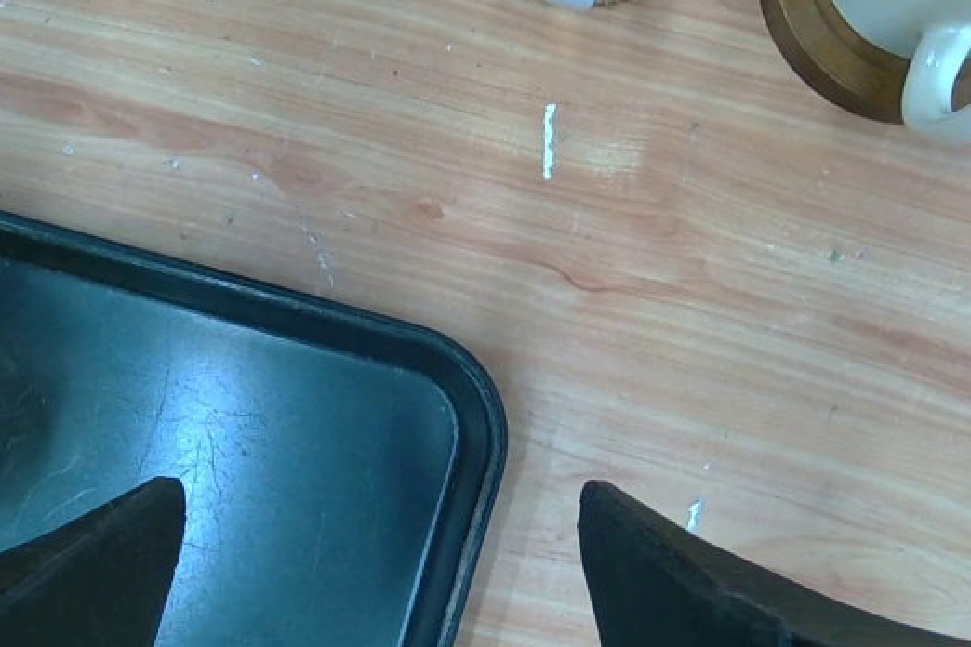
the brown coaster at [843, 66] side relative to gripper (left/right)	right
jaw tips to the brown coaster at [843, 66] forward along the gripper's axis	15.9 cm
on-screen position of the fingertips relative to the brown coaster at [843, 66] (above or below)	below
